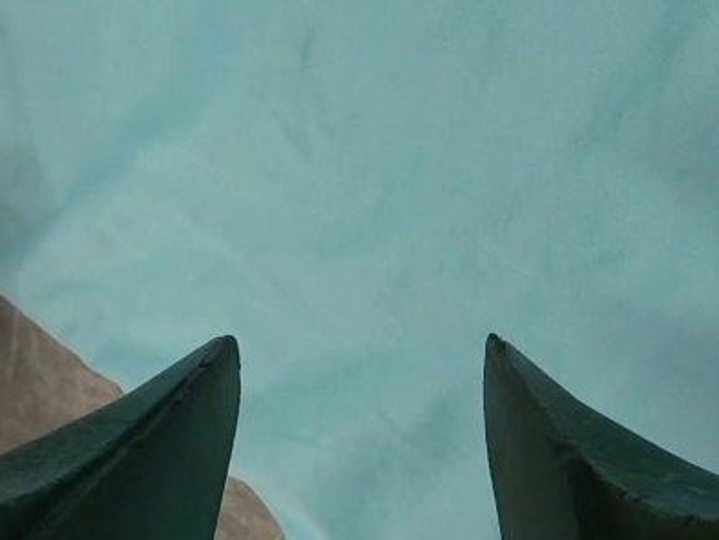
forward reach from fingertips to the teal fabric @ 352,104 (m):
0.133
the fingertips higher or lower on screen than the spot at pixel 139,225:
lower
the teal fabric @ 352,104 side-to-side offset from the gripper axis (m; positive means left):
0.007
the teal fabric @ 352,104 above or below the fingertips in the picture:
above
